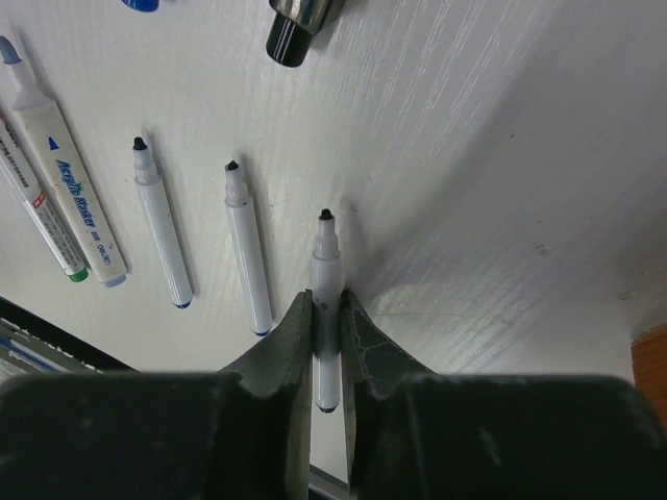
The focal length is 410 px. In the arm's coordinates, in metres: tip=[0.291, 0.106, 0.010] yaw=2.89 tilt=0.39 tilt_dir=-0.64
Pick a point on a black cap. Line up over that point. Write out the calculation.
Black cap: at (288, 42)
Spot straight below the gripper: (330, 293)
Gap right in the image ≈ -0.005 m
Gap up in the image ≈ 0.088 m
Image right, in the arm's axes = (cos(yaw), sin(yaw)) = (cos(2.89), sin(2.89)) = (-0.969, 0.249)
Image up, in the arm's axes = (-sin(yaw), cos(yaw)) = (-0.249, -0.969)
Move = gap right * image right + gap up * image up = -0.005 * (-0.969, 0.249) + 0.088 * (-0.249, -0.969) = (-0.017, -0.087) m
New position = tip + move = (0.291, 0.106) + (-0.017, -0.087) = (0.274, 0.019) m
Distance to move = sqrt((-0.017)^2 + (-0.087)^2) = 0.089 m
Lined up to begin with (within 0.02 m)? 0.089 >= 0.02, so no
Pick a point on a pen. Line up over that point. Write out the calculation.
Pen: at (149, 182)
Spot straight below the gripper: (330, 293)
Gap right in the image ≈ -0.064 m
Gap up in the image ≈ 0.037 m
Image right, in the arm's axes = (cos(yaw), sin(yaw)) = (cos(2.89), sin(2.89)) = (-0.969, 0.249)
Image up, in the arm's axes = (-sin(yaw), cos(yaw)) = (-0.249, -0.969)
Move = gap right * image right + gap up * image up = -0.064 * (-0.969, 0.249) + 0.037 * (-0.249, -0.969) = (0.053, -0.052) m
New position = tip + move = (0.291, 0.106) + (0.053, -0.052) = (0.344, 0.054) m
Distance to move = sqrt(0.053^2 + (-0.052)^2) = 0.074 m
Lined up to begin with (within 0.02 m)? 0.074 >= 0.02, so no
